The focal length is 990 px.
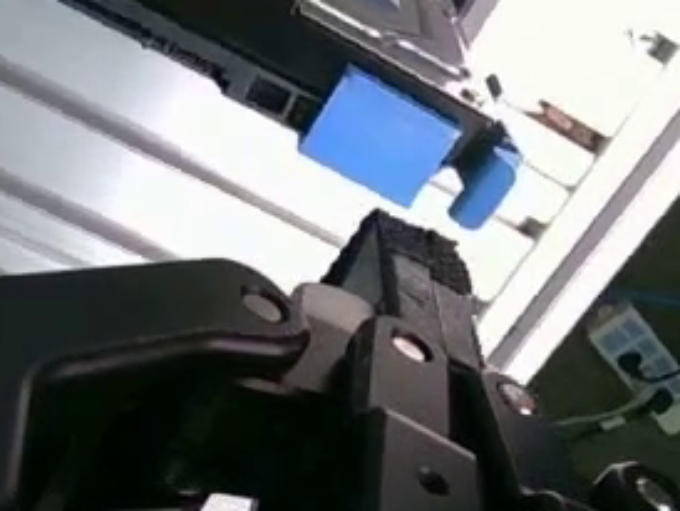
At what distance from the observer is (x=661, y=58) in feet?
1.179

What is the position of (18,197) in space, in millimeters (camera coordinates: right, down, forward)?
(-121, -22, 372)

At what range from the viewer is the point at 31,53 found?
0.347m

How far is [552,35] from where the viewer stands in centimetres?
35.0

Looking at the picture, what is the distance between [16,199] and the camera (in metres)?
0.373

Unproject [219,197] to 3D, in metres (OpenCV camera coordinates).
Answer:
(-0.046, -0.022, 0.375)

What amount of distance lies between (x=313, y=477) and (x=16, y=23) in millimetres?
279

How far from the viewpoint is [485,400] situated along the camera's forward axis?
12.6 cm

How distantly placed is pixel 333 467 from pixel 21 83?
28.7cm

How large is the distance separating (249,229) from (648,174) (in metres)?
0.153

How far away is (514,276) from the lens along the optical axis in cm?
39.4

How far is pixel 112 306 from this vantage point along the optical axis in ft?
0.333

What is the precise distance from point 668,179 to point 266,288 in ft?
0.950

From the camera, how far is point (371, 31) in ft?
0.656

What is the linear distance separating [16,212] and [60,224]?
1.7cm

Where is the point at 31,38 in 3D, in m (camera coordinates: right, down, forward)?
(-0.107, -0.075, 0.345)

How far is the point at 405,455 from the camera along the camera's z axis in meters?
0.096
